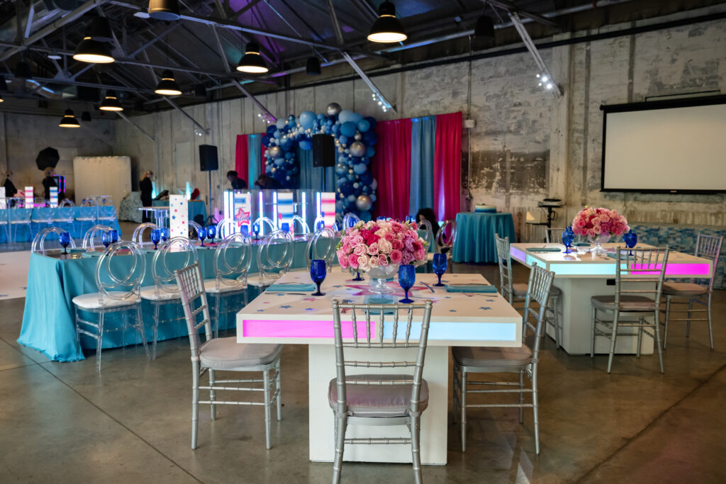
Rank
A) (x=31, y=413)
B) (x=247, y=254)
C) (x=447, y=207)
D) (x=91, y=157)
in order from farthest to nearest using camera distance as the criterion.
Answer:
1. (x=91, y=157)
2. (x=447, y=207)
3. (x=247, y=254)
4. (x=31, y=413)

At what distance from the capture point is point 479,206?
371 inches

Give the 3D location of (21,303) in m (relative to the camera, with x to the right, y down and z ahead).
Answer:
(-3.80, 0.69, 6.48)

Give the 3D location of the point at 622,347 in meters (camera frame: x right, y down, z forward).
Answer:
(2.06, 0.84, 4.64)

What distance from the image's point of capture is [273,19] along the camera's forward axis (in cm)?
1150

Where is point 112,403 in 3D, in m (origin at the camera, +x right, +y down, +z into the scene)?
(-1.56, 1.01, 3.63)

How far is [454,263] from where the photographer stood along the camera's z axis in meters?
9.55

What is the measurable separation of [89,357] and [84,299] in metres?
0.51

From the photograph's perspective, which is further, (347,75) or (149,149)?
(149,149)

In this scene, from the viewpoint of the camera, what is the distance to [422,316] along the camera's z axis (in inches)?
101

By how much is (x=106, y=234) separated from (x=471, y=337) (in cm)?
357

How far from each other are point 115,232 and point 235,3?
7835 mm

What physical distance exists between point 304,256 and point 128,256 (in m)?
2.01

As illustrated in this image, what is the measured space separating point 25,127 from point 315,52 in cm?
1150

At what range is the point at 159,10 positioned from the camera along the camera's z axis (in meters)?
5.18

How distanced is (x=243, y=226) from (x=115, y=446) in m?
4.66

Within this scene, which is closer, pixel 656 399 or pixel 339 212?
pixel 656 399

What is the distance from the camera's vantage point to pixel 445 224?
22.9 ft

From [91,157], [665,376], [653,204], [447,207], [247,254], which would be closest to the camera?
[665,376]

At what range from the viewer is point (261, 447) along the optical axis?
3053 mm

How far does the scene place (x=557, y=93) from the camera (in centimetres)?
884

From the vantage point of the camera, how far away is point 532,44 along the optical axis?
845 cm
